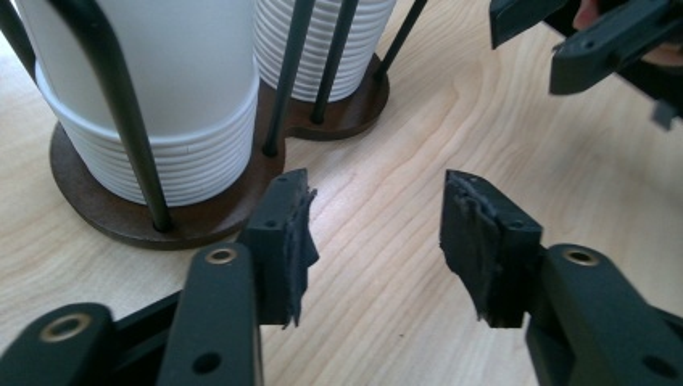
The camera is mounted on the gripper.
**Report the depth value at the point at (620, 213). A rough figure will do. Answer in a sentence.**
The estimated depth of the point at (620, 213) from the camera is 27 cm.

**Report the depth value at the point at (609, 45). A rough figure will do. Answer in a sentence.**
The estimated depth of the point at (609, 45) from the camera is 13 cm.

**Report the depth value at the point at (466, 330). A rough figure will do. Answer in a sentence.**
The estimated depth of the point at (466, 330) from the camera is 18 cm.

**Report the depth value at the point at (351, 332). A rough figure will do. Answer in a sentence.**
The estimated depth of the point at (351, 332) from the camera is 17 cm.

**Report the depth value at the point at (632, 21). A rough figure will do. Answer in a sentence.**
The estimated depth of the point at (632, 21) from the camera is 13 cm.

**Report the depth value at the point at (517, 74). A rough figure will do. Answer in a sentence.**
The estimated depth of the point at (517, 74) from the camera is 32 cm.

